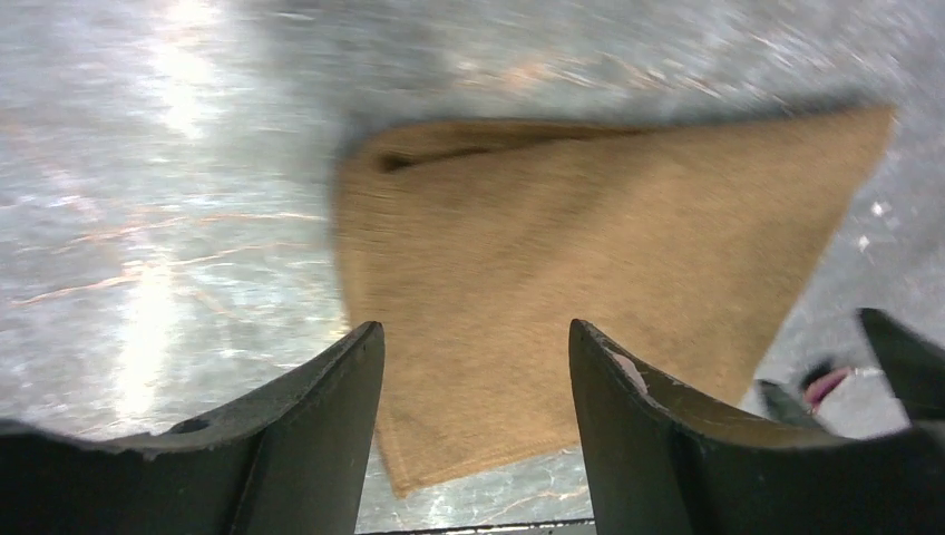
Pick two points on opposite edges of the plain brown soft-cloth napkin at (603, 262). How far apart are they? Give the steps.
Physical size ≈ 25.1 cm
Endpoints: (355, 323), (847, 203)
Apparent size = √((847 - 355)² + (323 - 203)²) = 506 px
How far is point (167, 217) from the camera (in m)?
0.160
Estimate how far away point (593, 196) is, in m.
0.197
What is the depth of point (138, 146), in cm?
14.3
